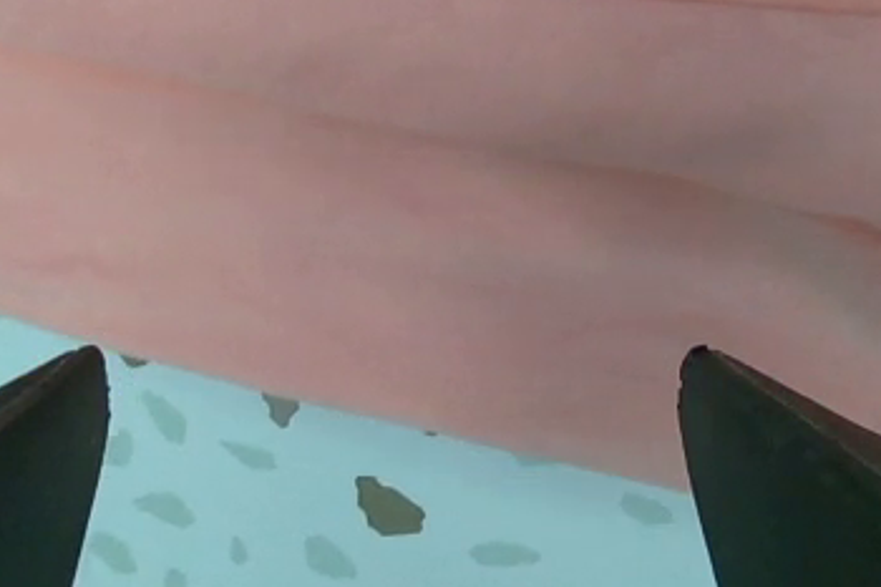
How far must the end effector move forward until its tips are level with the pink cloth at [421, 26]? Roughly 0.078 m ahead of the tips.
